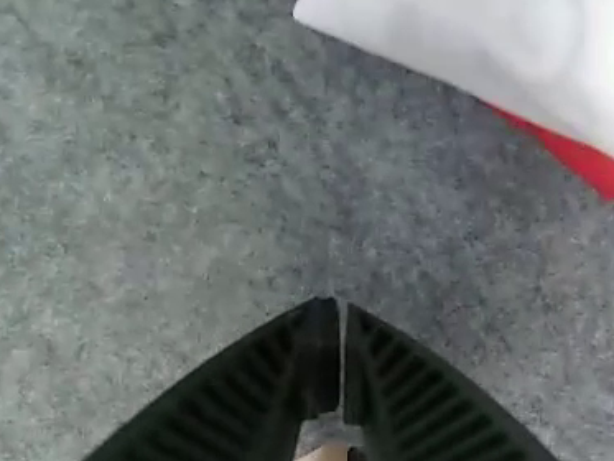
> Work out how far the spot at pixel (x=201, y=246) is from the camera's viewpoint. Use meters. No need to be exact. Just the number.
0.24
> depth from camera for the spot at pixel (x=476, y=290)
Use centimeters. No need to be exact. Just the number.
23
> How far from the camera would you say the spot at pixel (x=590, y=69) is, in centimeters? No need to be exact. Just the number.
16
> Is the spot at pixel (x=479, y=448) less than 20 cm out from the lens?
yes
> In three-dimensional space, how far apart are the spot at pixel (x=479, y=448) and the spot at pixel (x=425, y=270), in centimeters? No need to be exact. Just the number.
14
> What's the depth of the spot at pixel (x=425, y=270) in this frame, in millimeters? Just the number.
234
